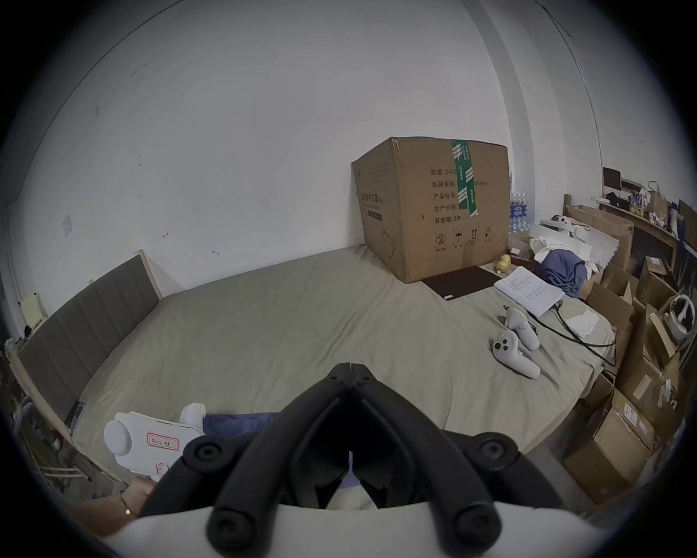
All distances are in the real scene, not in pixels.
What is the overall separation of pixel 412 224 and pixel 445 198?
154mm

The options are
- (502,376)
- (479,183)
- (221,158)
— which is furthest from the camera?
(221,158)

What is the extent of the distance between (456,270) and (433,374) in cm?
50.1

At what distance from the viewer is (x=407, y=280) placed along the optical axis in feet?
2.358

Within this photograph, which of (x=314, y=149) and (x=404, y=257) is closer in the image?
(x=404, y=257)

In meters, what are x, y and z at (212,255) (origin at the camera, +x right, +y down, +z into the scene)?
(-0.847, -0.152, 1.110)

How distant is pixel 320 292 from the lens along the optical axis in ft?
2.499

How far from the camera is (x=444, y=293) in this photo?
0.611 metres

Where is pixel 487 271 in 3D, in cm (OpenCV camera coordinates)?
(54.6, -3.3, 69.1)

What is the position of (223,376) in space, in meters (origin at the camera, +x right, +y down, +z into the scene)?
(-0.316, 0.245, 0.425)

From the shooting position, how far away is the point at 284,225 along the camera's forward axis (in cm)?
114.3

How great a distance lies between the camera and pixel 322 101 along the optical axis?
882 millimetres

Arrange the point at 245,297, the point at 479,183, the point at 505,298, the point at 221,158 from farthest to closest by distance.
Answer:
the point at 221,158 > the point at 245,297 > the point at 479,183 > the point at 505,298

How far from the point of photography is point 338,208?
3.833 feet

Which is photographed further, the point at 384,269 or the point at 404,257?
the point at 384,269

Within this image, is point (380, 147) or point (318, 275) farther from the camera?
point (318, 275)

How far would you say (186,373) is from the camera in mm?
432

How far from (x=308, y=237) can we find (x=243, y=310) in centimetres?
62.5

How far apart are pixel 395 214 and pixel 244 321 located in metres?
0.636

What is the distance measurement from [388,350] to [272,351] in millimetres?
298

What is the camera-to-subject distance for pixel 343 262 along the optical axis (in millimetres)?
1014

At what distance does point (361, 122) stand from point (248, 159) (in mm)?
681

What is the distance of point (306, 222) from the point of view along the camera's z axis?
1165mm
